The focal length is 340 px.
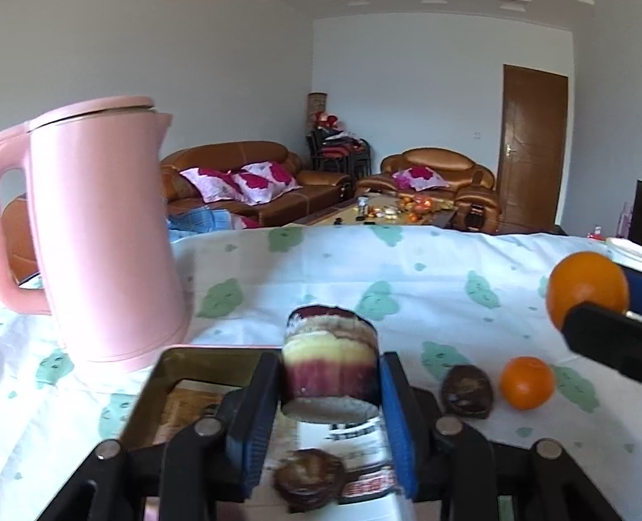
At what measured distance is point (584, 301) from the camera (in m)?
0.088

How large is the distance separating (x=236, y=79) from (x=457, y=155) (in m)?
2.610

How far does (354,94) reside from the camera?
421.8 centimetres

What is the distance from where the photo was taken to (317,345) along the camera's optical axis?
0.109m

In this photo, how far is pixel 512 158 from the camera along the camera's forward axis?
11.916 feet

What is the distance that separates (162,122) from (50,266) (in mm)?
158

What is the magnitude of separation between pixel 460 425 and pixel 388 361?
0.038 meters

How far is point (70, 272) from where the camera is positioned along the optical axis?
0.221m

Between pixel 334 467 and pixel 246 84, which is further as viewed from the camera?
pixel 246 84

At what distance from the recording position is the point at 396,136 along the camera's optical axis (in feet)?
13.645

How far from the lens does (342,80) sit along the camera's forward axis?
422.2 centimetres

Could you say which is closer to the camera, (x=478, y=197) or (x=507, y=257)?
(x=507, y=257)

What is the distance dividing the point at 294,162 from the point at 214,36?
5.607ft

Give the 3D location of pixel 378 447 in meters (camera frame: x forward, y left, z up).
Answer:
(0.190, -0.036, -0.118)

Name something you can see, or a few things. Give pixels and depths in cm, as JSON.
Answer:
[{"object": "purple-and-yellow layered fruit chunk", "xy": [329, 362], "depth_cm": 10.5}, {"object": "small tangerine", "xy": [526, 381], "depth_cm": 21.0}, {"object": "gold metal tin", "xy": [154, 386], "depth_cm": 19.5}]

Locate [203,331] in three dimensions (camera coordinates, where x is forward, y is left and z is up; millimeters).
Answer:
(320, 118, -70)

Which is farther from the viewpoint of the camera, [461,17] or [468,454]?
[461,17]

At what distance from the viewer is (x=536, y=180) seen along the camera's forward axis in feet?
11.728
